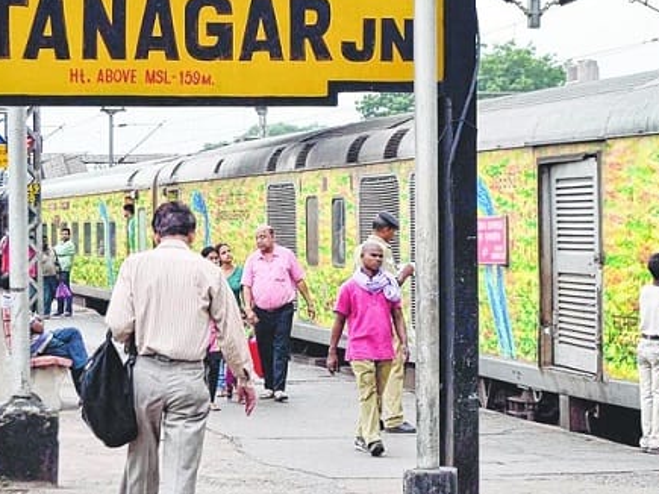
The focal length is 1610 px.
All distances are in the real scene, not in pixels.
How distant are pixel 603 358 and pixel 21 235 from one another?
5303mm

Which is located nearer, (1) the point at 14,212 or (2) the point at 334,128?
(1) the point at 14,212

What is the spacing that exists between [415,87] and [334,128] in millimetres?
11934

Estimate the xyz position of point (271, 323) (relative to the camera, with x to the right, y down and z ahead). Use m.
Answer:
(-0.58, 0.77, 16.09)

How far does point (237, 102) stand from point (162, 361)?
2057 millimetres

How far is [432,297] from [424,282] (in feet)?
0.30

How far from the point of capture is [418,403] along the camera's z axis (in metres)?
8.56

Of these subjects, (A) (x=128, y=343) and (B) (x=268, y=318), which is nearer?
(A) (x=128, y=343)

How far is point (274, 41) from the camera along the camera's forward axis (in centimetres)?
886

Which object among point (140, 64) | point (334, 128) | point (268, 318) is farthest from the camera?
point (334, 128)

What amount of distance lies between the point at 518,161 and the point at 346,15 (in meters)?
5.74

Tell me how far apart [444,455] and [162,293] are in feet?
7.74

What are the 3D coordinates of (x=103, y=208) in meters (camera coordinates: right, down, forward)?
(-4.68, -0.80, 33.19)

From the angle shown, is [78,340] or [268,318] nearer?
[78,340]

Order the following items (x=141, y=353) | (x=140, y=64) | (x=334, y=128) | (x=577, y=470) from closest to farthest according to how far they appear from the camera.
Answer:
(x=141, y=353) < (x=140, y=64) < (x=577, y=470) < (x=334, y=128)

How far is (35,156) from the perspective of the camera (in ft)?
47.3

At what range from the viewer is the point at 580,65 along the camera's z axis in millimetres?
17609

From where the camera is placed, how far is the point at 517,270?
1454 cm

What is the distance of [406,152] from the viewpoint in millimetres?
16641

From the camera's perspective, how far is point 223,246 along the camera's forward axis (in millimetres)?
16394

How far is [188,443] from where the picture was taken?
7.18 metres

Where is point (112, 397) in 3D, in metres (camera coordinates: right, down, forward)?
(-0.97, 0.67, 7.17)

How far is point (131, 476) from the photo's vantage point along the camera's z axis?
7.39m
